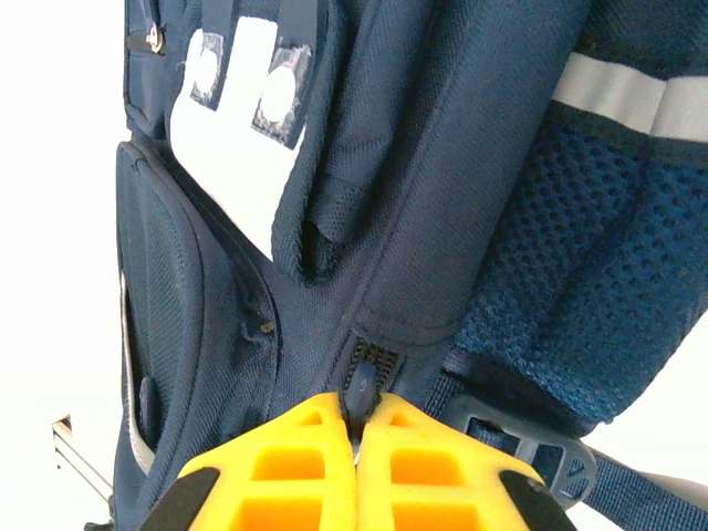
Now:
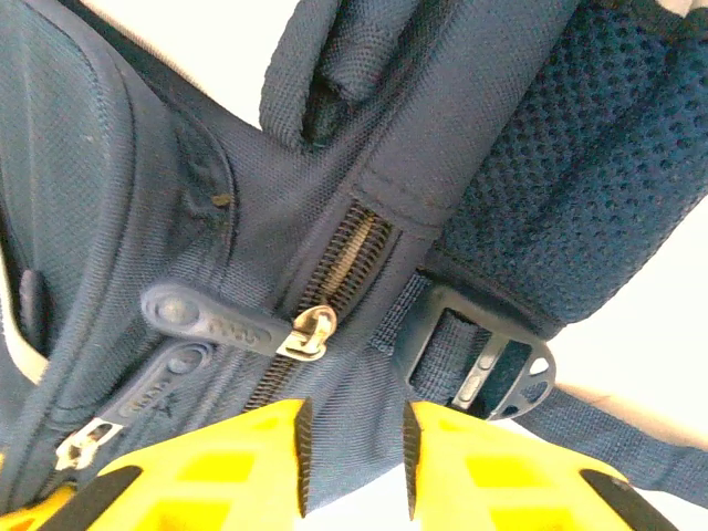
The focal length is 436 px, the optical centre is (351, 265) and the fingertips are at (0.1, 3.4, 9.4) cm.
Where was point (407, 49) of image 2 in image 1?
[384, 194]
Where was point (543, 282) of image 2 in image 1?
[564, 386]
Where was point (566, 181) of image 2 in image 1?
[568, 290]
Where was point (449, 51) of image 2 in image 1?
[421, 195]
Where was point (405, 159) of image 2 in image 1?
[398, 296]
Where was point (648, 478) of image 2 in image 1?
out of view
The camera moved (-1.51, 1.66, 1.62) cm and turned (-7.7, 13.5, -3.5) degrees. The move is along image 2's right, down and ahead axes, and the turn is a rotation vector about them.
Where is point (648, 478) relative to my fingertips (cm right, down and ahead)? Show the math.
In image 1: out of view, so can't triangulate
Depth ≈ 17.5 cm
Right of the camera ≈ 12.1 cm
Down from the camera ≈ 8.7 cm
From the fingertips = (right, down, depth) - fingertips = (12.1, 8.7, 17.5) - (0.1, 3.4, 9.4) = (12.0, 5.3, 8.1) cm
Between the fingers? no
